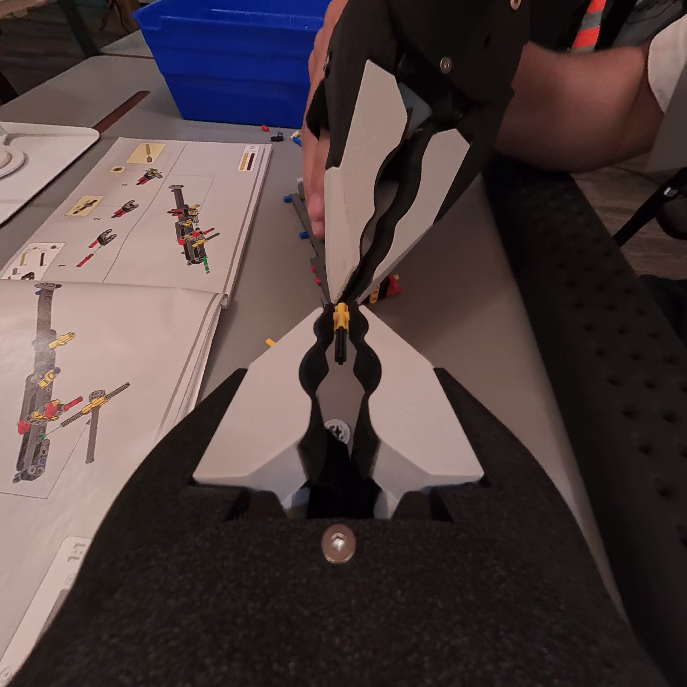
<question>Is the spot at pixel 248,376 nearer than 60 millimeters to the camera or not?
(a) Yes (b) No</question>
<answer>b</answer>
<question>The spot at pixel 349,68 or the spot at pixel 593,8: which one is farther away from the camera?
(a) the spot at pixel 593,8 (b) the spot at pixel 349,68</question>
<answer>a</answer>
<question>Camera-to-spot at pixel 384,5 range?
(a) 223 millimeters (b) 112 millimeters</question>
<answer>b</answer>
